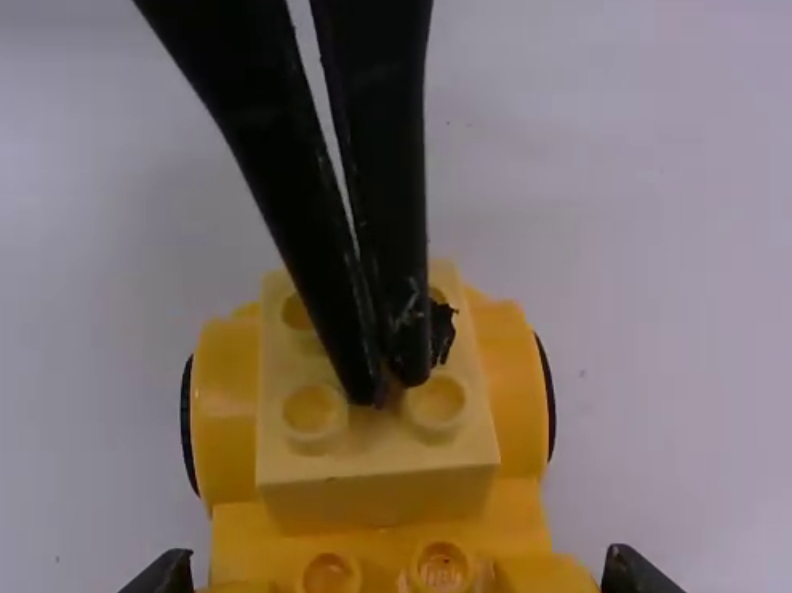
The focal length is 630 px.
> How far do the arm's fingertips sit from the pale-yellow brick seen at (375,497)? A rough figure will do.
0.02 m
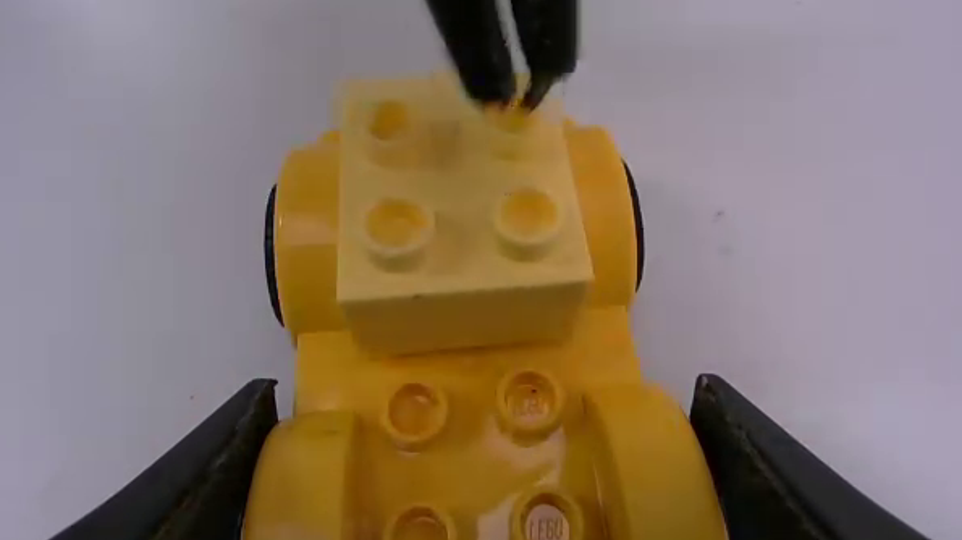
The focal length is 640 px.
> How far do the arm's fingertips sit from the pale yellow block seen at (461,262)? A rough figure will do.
0.03 m
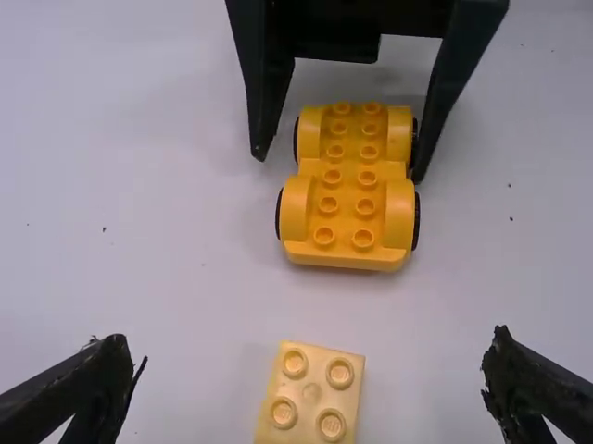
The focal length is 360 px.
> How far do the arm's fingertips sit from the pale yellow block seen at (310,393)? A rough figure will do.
0.04 m
